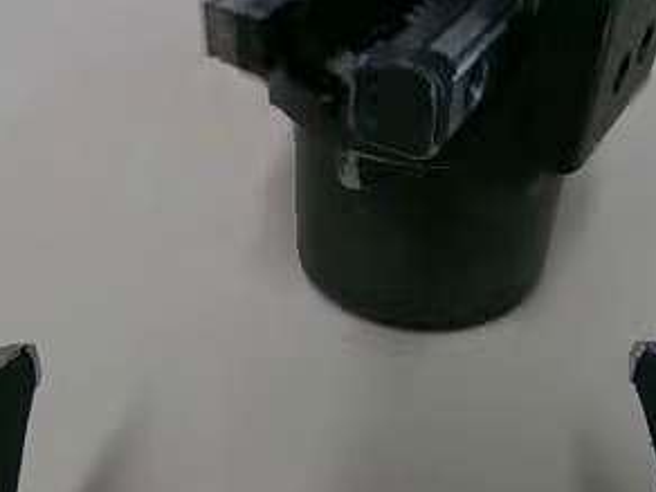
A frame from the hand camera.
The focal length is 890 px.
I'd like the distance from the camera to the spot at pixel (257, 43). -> 11.7 cm
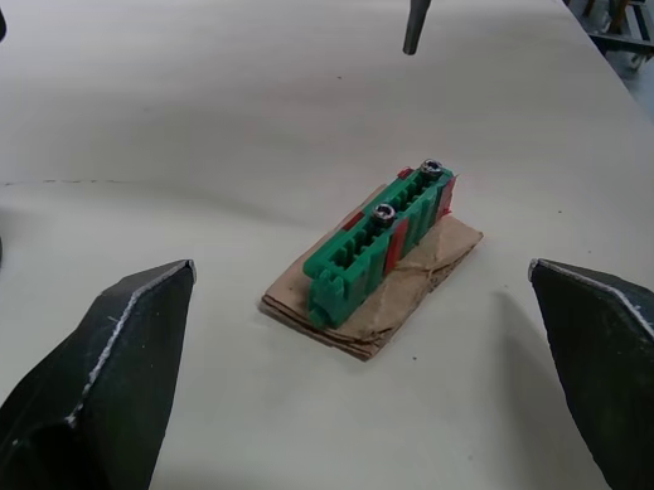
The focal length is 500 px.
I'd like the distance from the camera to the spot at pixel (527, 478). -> 8.4 cm
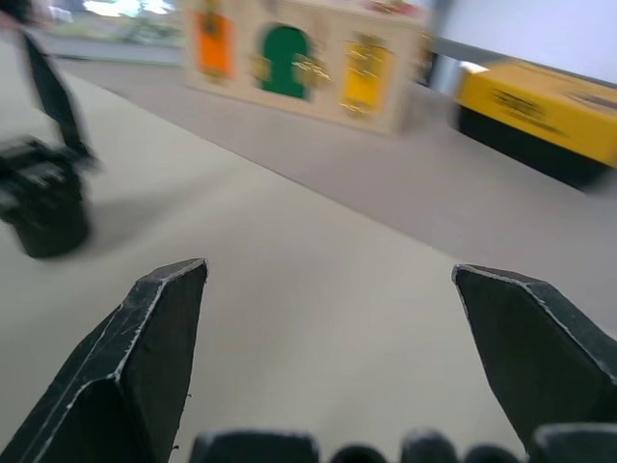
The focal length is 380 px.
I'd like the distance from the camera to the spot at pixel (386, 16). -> 38.8 cm
